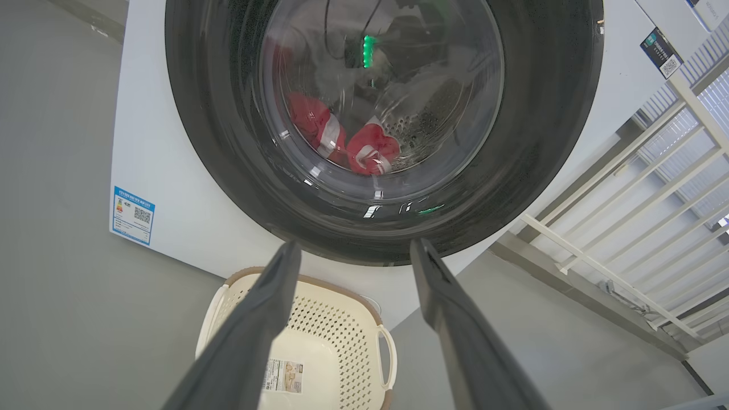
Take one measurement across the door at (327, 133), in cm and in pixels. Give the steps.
Real size ~ 46.0 cm
Endpoints: (187, 133), (579, 133)
Size in the image = 579 - 187 = 392 px
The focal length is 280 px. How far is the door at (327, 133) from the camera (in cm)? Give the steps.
Distance from the camera = focal length * real size / size in the image = 280 * 46.0 / 392 = 32.9 cm
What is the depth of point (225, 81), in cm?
31.2
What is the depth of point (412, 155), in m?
0.442
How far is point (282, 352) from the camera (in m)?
0.492
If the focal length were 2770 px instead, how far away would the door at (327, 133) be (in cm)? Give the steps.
Distance from the camera = focal length * real size / size in the image = 2770 * 46.0 / 392 = 325.1 cm
